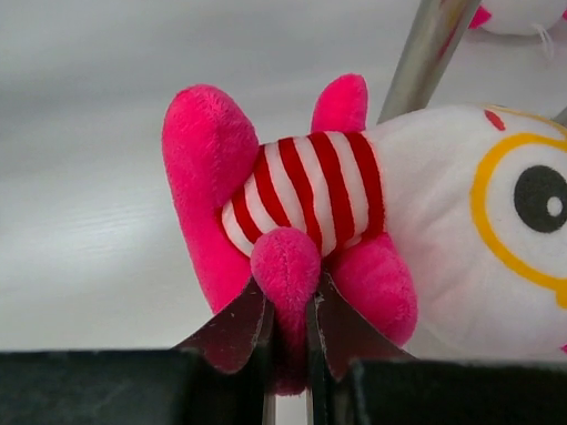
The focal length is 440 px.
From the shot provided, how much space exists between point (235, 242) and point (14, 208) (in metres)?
0.329

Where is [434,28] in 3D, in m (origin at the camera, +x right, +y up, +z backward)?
(0.072, 0.088, -0.201)

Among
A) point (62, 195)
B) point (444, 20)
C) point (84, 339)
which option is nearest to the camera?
point (444, 20)

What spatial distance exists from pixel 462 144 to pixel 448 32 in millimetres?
86

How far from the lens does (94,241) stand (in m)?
0.378

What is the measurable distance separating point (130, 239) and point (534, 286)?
0.323 metres

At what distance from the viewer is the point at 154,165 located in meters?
0.406

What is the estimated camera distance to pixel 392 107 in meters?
0.262

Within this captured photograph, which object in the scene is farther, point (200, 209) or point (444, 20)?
point (444, 20)

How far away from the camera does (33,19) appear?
0.471m

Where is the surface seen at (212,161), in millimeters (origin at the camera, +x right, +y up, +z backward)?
(-22, 16, -136)

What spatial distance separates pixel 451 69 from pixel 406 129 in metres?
0.359

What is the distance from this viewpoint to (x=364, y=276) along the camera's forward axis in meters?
0.130

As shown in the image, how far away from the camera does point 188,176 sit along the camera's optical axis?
140 mm

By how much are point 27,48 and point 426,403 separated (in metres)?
0.538

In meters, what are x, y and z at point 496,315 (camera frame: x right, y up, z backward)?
(0.069, -0.033, -0.136)

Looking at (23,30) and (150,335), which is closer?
(150,335)

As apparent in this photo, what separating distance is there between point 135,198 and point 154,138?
63 mm

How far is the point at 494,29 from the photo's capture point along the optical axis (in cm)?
44.2

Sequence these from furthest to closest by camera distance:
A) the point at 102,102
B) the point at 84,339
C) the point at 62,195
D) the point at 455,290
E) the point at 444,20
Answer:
the point at 102,102 > the point at 62,195 > the point at 84,339 > the point at 444,20 > the point at 455,290

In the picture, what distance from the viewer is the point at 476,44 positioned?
470mm

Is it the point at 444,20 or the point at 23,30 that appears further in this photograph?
the point at 23,30

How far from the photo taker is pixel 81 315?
0.354 metres
